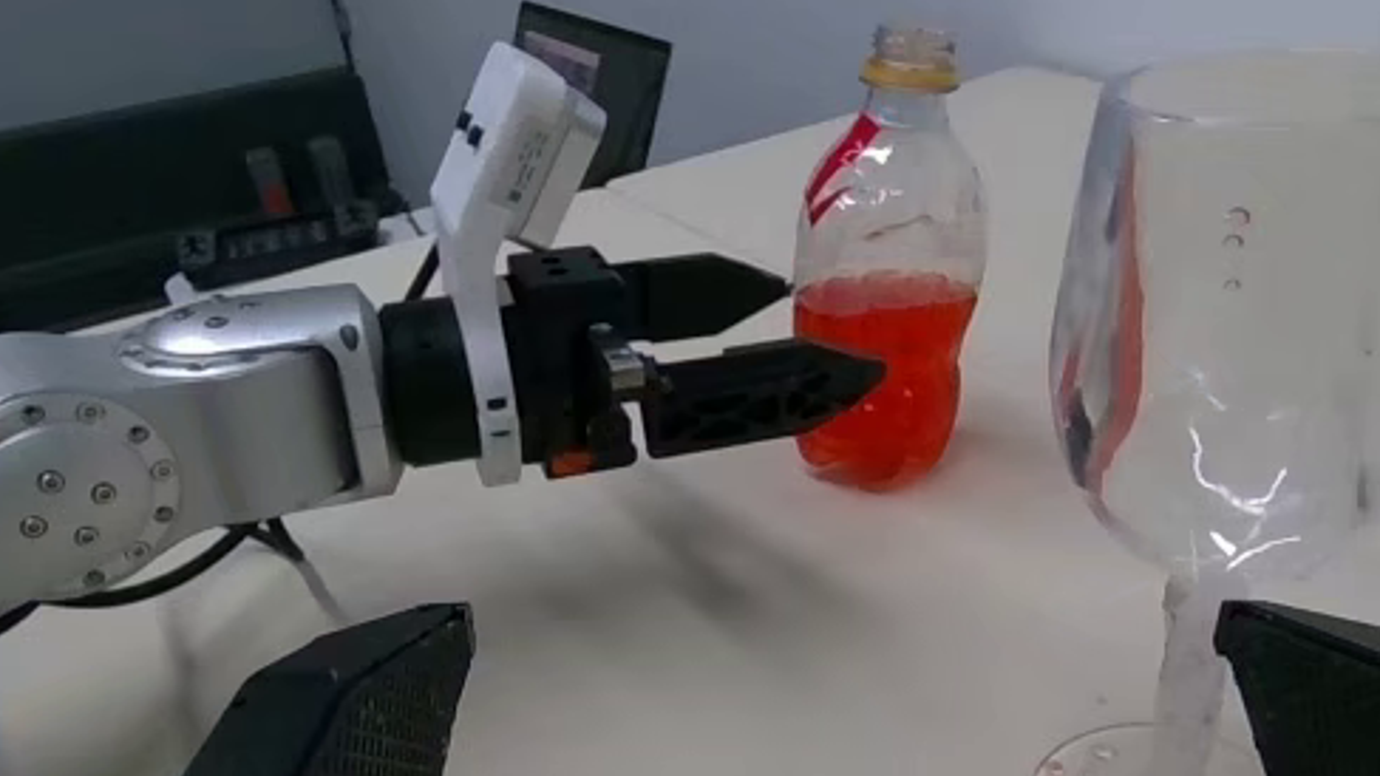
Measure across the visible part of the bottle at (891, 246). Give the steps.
Real size ≈ 15.4 cm
Opposite edges: (866, 488), (914, 29)
Size in the image = √((914 - 866)² + (488 - 29)²) = 462 px
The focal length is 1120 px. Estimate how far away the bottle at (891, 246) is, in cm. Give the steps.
Distance = focal length · real size / size in the image = 1120 · 15.4 / 462 = 37.3 cm
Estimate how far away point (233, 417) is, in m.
0.290
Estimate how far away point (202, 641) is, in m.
0.372
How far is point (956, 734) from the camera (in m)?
0.306
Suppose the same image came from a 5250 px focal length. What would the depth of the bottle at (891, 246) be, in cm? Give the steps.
Distance = focal length · real size / size in the image = 5250 · 15.4 / 462 = 175.0 cm
